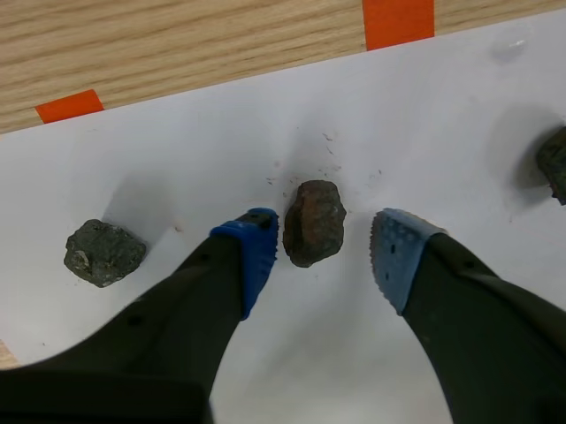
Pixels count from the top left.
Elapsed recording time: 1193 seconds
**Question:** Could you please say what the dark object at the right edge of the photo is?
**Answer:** A dark stone

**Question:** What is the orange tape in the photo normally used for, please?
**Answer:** Sticking or marking things

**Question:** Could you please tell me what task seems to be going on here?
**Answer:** Picking up a small stone

**Question:** Estimate the real-world distance between the grey stone @ (103, 253) and pixel (495, 233).
**Answer:** Roughly 13.9 centimetres in a straight line.

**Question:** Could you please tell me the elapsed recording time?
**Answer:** The elapsed recording time is 1193 seconds.

